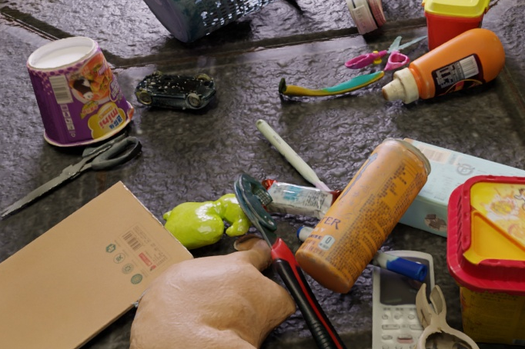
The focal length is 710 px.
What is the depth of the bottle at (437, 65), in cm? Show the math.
Edges: (381, 89), (504, 48)
Physical span across the view ≈ 15.5 cm
Span in pixels = sqrt((504 - 381)^2 + (89 - 48)^2) = 130 px
Distance from the camera = focal length * physical span / span in pixels = 710 * 15.5 / 130 = 84.7 cm
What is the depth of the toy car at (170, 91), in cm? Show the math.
Edges: (135, 88), (215, 93)
Physical span across the view ≈ 10.0 cm
Span in pixels = sqrt((215 - 135)^2 + (93 - 88)^2) = 80 px
Distance from the camera = focal length * physical span / span in pixels = 710 * 10.0 / 80 = 88.8 cm
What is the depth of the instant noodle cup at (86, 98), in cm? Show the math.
Edges: (65, 38), (92, 144)
Physical span across the view ≈ 13.1 cm
Span in pixels = sqrt((92 - 65)^2 + (144 - 38)^2) = 109 px
Distance from the camera = focal length * physical span / span in pixels = 710 * 13.1 / 109 = 85.3 cm
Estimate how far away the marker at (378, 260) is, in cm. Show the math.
Edges: (298, 230), (427, 275)
Physical span across the view ≈ 13.0 cm
Span in pixels = sqrt((427 - 298)^2 + (275 - 230)^2) = 137 px
Distance from the camera = focal length * physical span / span in pixels = 710 * 13.0 / 137 = 67.4 cm
